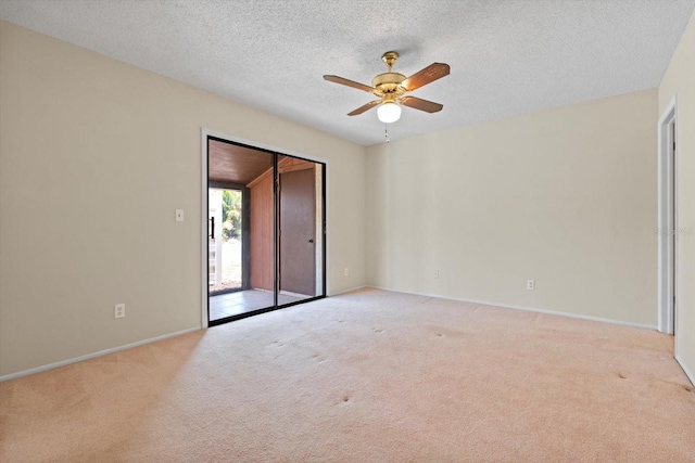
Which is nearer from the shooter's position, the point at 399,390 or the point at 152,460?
the point at 152,460

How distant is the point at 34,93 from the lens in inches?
94.8

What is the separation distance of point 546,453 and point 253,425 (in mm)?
1455

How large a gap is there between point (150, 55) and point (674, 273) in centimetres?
514

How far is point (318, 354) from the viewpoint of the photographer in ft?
9.08

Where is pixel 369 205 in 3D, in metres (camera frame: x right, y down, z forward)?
(0.38, -0.45, 5.73)

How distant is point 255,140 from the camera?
3.99 meters

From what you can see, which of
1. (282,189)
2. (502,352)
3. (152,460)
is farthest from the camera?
(282,189)

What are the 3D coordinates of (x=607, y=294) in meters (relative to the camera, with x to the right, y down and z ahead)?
(2.84, 0.69, 3.63)

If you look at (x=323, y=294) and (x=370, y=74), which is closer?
(x=370, y=74)

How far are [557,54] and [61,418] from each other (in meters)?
4.22

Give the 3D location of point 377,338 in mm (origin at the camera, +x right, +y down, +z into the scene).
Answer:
(282, 1016, 3139)

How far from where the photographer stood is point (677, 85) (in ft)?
8.66

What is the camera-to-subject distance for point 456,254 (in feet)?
15.5

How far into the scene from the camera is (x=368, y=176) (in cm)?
575

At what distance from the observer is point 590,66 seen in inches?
115

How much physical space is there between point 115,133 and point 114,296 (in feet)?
4.55

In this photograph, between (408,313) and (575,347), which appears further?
(408,313)

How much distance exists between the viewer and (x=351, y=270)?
548cm

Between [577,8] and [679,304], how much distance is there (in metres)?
2.36

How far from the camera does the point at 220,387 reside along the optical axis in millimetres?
2201

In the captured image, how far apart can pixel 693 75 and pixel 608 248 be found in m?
1.92

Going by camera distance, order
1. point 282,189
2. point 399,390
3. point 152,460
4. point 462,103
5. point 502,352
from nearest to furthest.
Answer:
1. point 152,460
2. point 399,390
3. point 502,352
4. point 462,103
5. point 282,189
